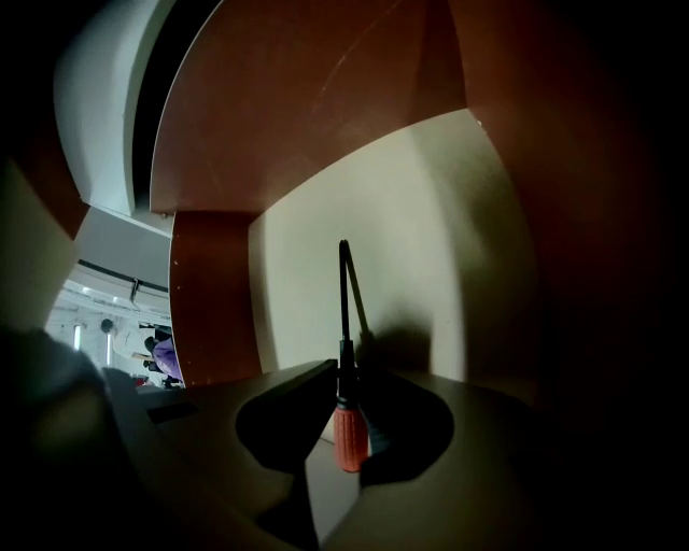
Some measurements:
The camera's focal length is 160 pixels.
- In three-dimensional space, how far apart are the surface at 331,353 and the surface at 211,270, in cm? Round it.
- 16 cm
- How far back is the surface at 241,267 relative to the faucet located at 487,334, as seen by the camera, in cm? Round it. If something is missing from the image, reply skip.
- skip
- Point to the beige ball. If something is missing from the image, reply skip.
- skip
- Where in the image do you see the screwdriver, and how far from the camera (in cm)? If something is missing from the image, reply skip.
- 348,431, 9 cm
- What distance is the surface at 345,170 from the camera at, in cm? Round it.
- 12 cm.
